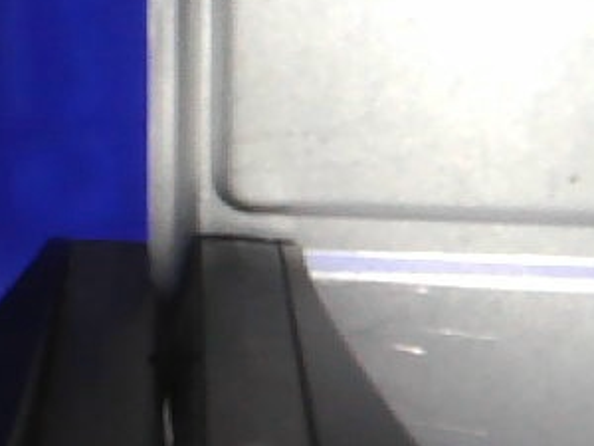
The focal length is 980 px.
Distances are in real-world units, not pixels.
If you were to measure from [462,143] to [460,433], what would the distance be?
4.4cm

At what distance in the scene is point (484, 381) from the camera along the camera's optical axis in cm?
15.2

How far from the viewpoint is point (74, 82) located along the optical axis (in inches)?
9.83

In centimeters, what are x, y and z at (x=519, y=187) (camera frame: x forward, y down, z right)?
(14.2, -0.5, 3.0)

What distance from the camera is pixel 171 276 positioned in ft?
0.369

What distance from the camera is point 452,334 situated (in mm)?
149

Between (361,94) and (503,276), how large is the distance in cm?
3.4

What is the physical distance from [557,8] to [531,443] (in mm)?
63

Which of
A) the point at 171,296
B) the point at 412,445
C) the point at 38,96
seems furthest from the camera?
the point at 38,96

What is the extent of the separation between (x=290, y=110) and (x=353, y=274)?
2.7 centimetres

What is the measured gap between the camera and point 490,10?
0.133 meters

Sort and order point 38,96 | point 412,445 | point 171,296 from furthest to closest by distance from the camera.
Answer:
point 38,96, point 171,296, point 412,445

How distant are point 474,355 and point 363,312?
0.017 metres

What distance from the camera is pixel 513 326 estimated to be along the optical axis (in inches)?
5.90

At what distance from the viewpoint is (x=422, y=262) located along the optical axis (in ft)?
0.475

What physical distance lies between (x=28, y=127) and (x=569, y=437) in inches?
6.05

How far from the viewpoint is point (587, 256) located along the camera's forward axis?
147 millimetres

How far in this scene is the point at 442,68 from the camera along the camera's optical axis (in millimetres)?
135

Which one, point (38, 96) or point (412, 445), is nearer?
point (412, 445)

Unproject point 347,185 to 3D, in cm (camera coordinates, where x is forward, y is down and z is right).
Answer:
(14.0, -0.5, 0.7)

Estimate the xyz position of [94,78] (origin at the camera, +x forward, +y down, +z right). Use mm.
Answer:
(250, -37, -53)

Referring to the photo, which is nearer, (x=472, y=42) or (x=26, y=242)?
(x=472, y=42)

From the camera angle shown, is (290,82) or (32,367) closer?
(32,367)
